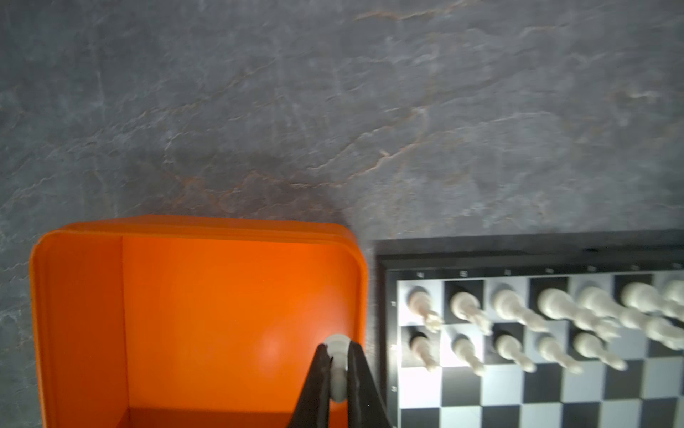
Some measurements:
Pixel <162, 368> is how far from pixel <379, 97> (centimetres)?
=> Between pixel <379, 97> and pixel <162, 368>, the distance is 26.2 centimetres.
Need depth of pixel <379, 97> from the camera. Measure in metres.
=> Along the camera's viewing axis, pixel <379, 97> is 0.177 metres out.
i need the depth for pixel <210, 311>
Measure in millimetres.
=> In camera coordinates, pixel <210, 311> has a depth of 189 millimetres.
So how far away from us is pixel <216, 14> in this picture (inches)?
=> Pixel <216, 14> has a depth from the camera of 6.7 inches.
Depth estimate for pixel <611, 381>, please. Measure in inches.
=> The distance from the camera to pixel <611, 381> is 7.2 inches.
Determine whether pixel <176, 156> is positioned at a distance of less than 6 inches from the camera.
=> no
